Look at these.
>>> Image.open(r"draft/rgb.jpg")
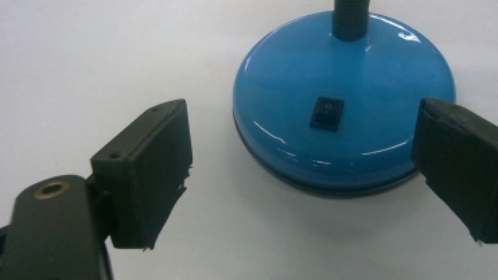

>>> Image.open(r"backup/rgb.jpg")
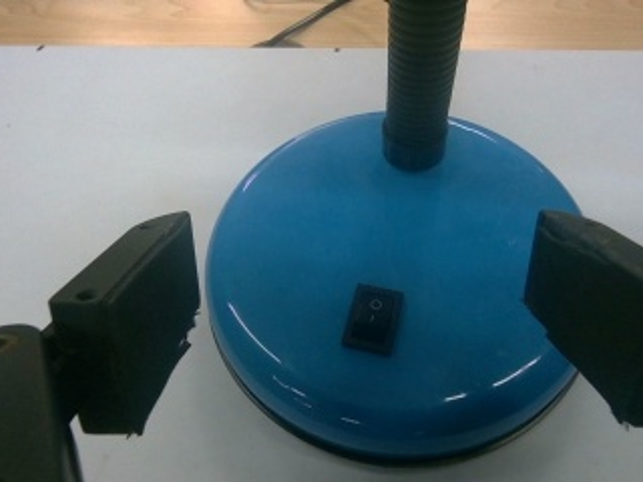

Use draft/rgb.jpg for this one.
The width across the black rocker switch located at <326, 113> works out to 0.6 in.
